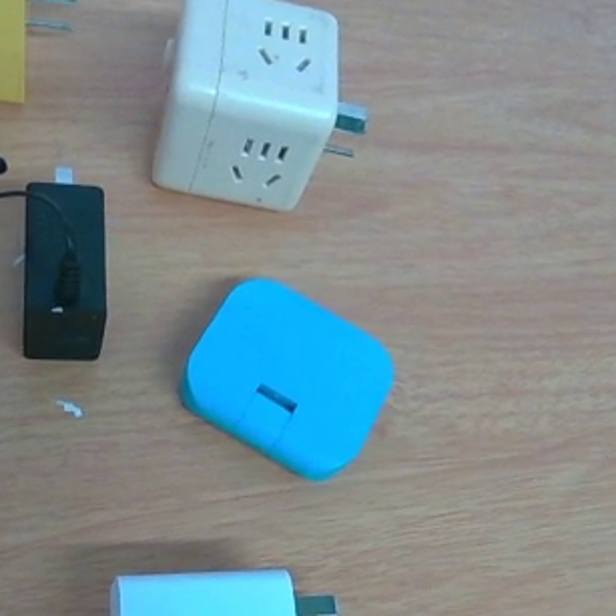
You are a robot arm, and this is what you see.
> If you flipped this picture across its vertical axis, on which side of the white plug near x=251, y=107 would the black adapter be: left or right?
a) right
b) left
a
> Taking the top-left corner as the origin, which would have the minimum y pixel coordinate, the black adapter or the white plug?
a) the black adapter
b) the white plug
b
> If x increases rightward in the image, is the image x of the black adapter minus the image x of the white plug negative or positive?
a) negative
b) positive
a
